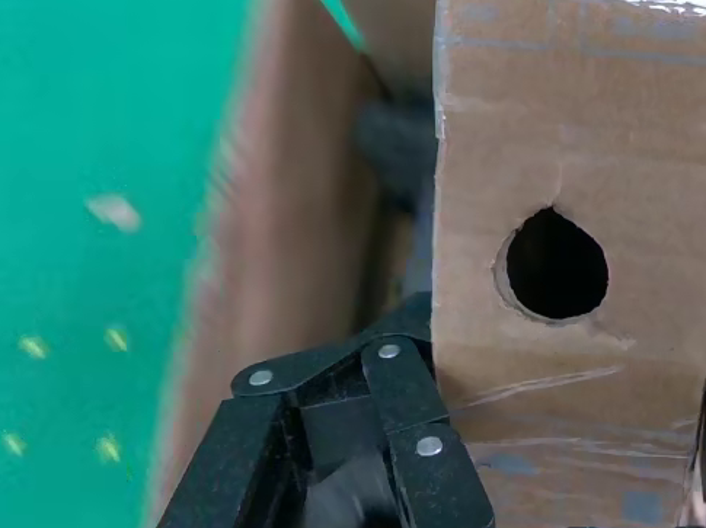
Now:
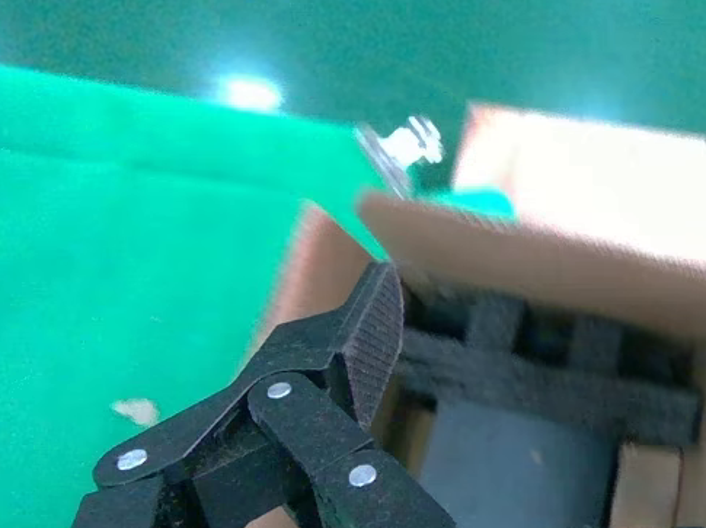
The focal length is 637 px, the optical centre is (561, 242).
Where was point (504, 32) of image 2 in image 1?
out of view
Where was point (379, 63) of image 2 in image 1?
out of view
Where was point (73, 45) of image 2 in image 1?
out of view
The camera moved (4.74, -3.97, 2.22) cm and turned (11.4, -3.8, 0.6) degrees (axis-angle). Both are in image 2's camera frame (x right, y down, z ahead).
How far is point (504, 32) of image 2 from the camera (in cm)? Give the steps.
In image 1: out of view, so can't triangulate
Depth by eye ≈ 54.4 cm
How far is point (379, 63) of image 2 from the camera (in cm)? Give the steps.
In image 1: out of view, so can't triangulate
Depth by eye ≈ 53.6 cm
